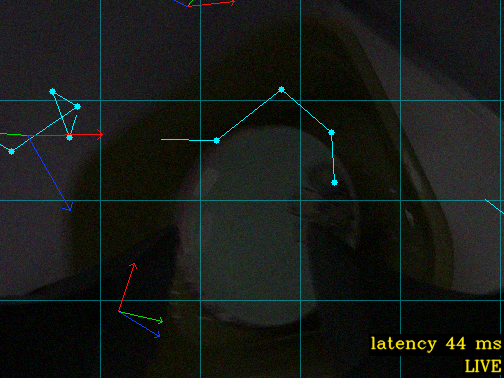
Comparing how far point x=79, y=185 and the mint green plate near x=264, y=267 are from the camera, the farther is point x=79, y=185.
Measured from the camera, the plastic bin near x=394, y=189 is 31.6 centimeters away.
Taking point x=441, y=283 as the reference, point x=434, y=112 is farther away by 16.7 centimeters.
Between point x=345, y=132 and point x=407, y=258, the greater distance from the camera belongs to point x=345, y=132.
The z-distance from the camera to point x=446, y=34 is 30.6 centimeters.
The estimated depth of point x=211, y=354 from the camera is 35.1 centimeters.
